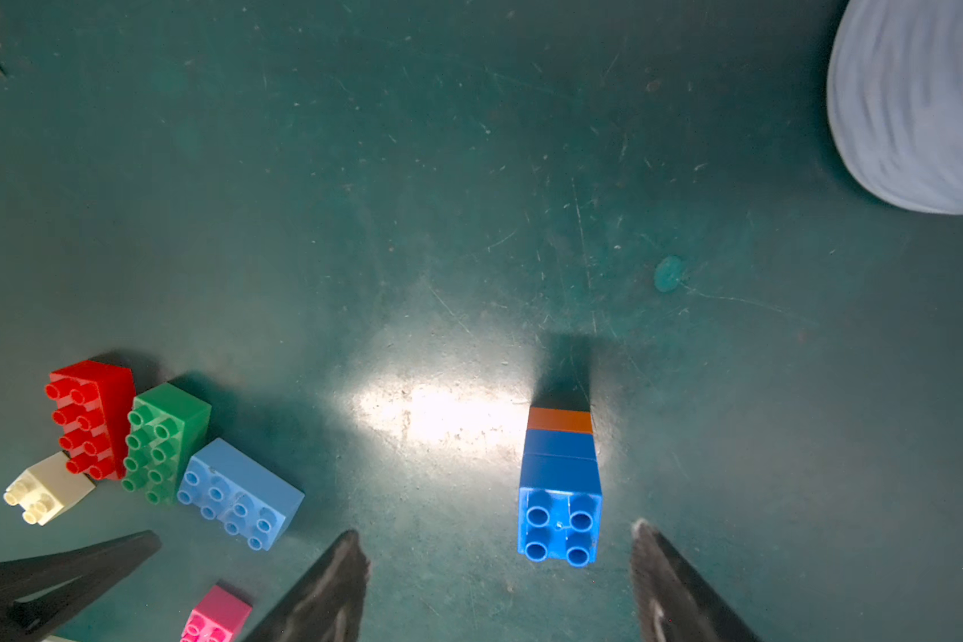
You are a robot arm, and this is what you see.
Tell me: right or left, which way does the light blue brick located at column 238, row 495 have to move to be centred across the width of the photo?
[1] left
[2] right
[2] right

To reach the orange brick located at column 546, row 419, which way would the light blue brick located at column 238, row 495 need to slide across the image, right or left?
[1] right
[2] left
[1] right

